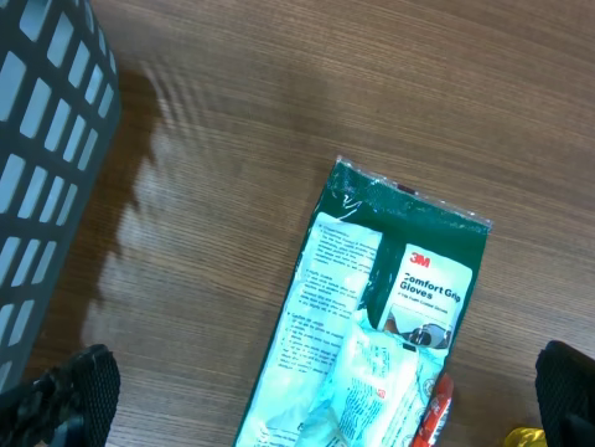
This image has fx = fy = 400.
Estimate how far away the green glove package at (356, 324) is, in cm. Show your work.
Physical size ≈ 12.5 cm
Edge pixels: (285, 300), (446, 355)
Size in the image = √((446 - 285)² + (355 - 300)²) = 170 px
Depth = focal length × physical size / size in the image = 400 × 12.5 / 170 = 29.4 cm
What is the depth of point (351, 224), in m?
0.305
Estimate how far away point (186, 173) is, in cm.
30.6
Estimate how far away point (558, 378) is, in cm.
8.3
